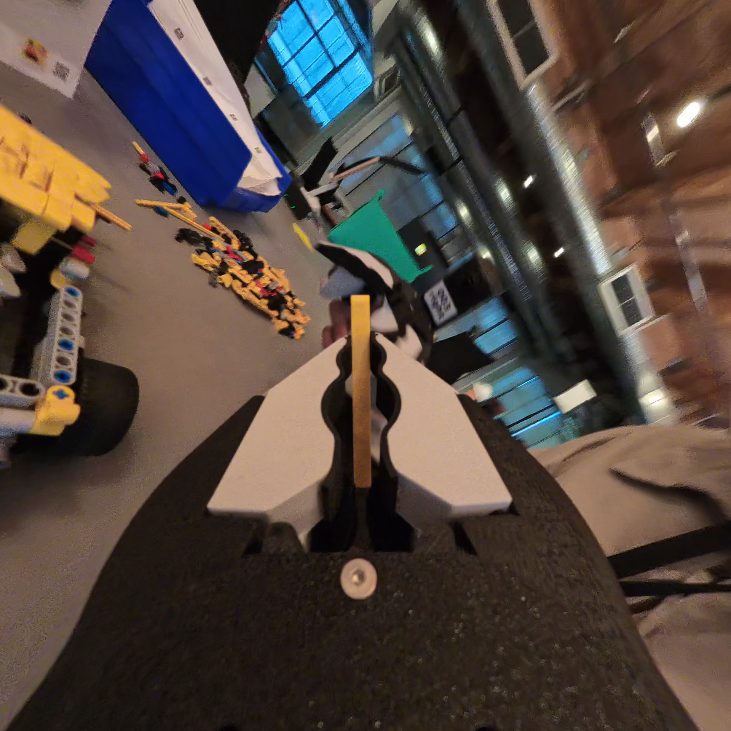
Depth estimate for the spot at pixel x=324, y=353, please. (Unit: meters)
0.116 meters

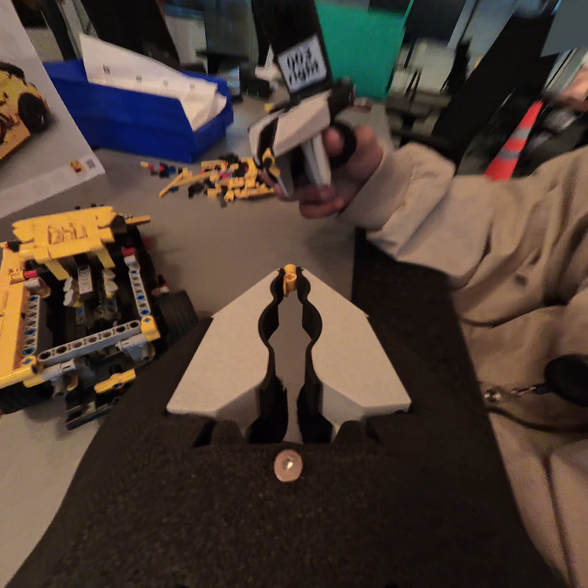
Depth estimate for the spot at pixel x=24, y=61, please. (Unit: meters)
0.296 meters

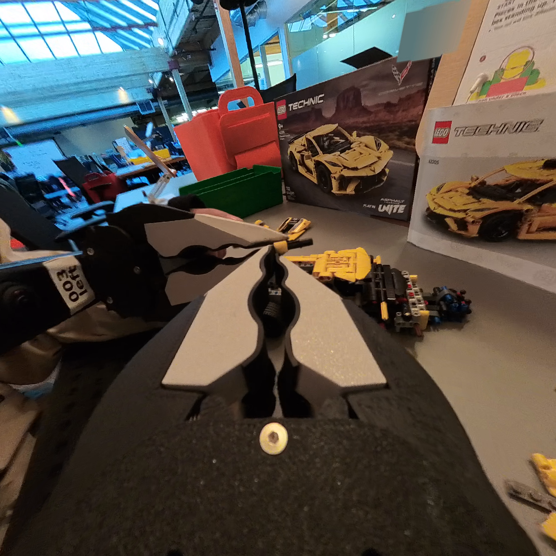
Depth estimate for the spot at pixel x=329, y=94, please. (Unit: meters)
0.474 meters

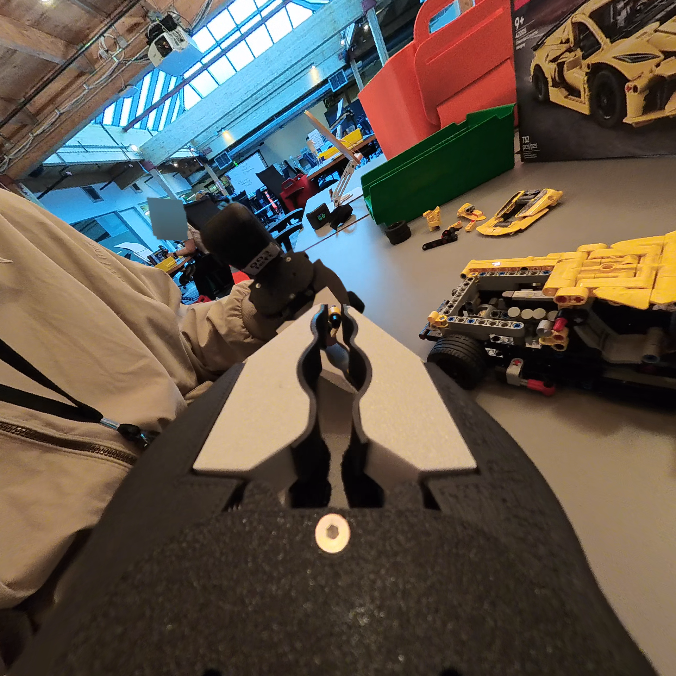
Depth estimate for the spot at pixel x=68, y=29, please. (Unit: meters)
3.456 meters

